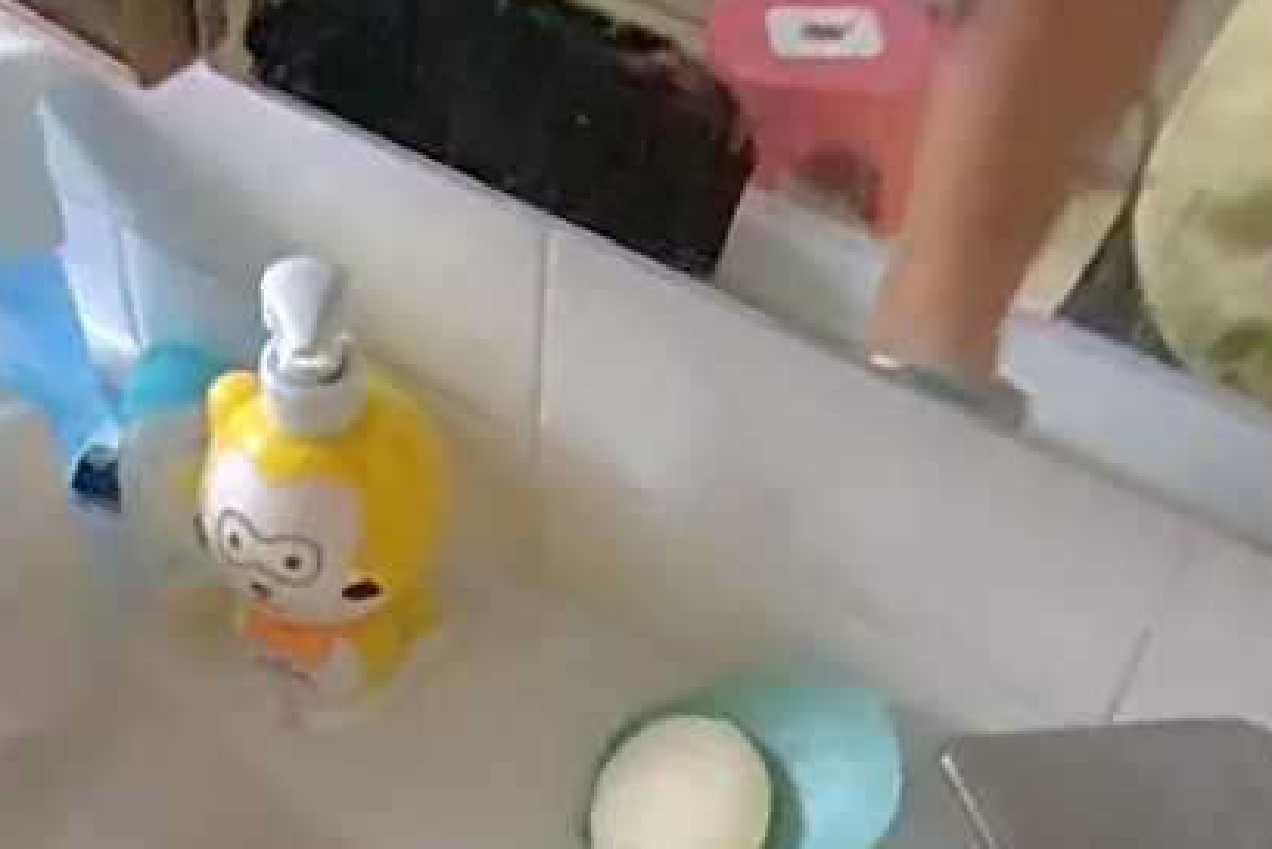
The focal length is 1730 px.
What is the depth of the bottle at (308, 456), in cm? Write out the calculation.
Edges: (332, 263), (298, 711)
Real size ≈ 14.4 cm
Size in the image = √((332 − 298)² + (711 − 263)²) = 449 px
Depth = focal length × real size ÷ size in the image = 1730 × 14.4 ÷ 449 = 55.5 cm
